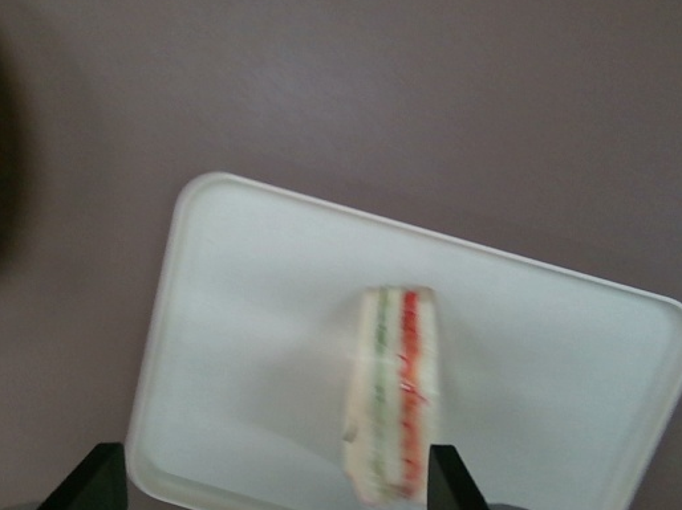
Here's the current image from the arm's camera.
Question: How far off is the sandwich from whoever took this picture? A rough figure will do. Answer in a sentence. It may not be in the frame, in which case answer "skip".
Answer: The sandwich appears at a camera distance of 342 millimetres.

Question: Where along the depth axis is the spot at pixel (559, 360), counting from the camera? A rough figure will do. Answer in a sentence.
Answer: From where the picture was taken, the spot at pixel (559, 360) is about 376 millimetres away.

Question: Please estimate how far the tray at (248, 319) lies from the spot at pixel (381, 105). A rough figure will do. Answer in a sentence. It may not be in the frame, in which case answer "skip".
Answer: In the real scene, the tray at (248, 319) and the spot at pixel (381, 105) are separated by 181 millimetres, point to point.

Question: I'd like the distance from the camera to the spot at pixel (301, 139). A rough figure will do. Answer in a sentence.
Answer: The spot at pixel (301, 139) is at a depth of 365 millimetres.

